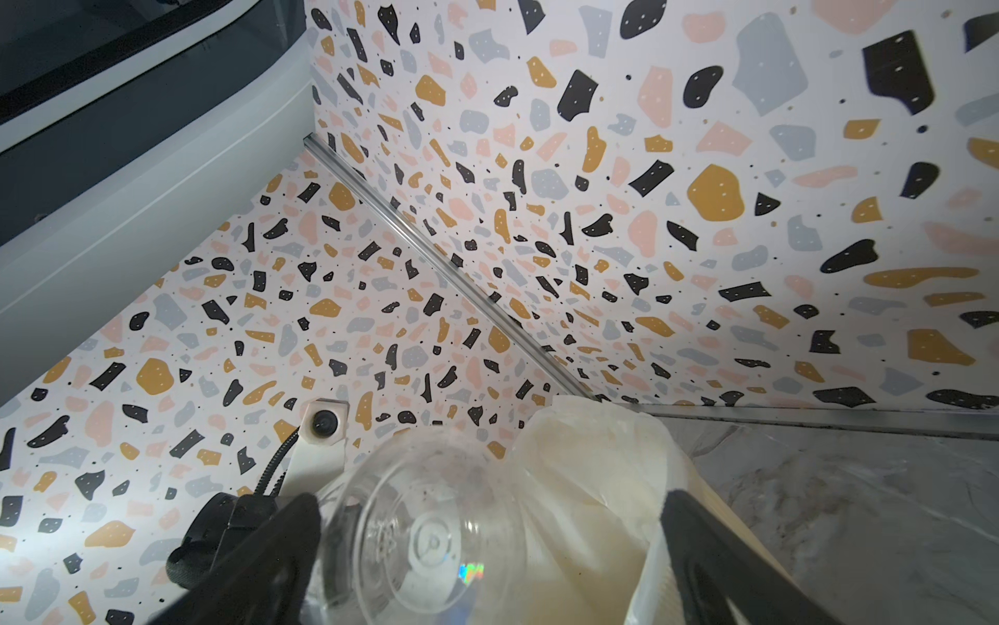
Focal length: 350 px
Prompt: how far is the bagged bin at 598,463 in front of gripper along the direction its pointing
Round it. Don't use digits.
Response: Twenty-one centimetres.

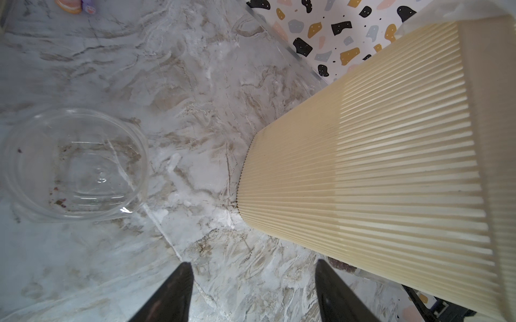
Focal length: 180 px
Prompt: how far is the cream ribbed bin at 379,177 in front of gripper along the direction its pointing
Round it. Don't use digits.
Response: Five centimetres.

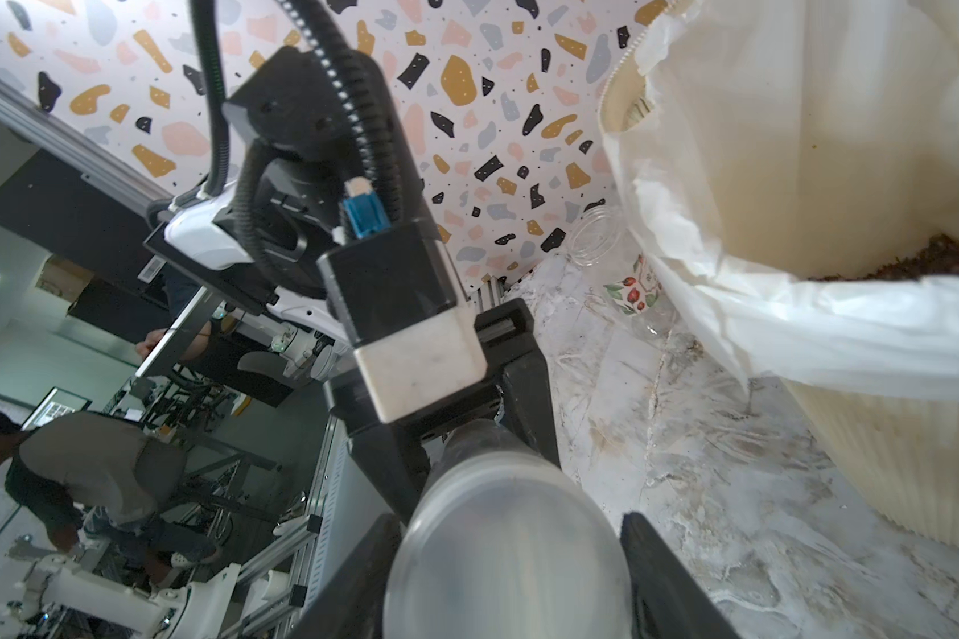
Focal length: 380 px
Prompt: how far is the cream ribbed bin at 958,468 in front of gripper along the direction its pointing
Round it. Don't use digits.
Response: Five centimetres.

